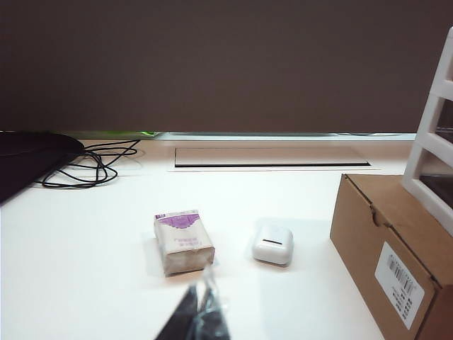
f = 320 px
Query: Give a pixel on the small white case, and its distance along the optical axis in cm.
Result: (274, 244), 34 cm
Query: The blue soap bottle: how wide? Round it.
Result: I can't tell, because I don't see any blue soap bottle.
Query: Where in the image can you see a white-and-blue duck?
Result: I don't see any white-and-blue duck in this image.
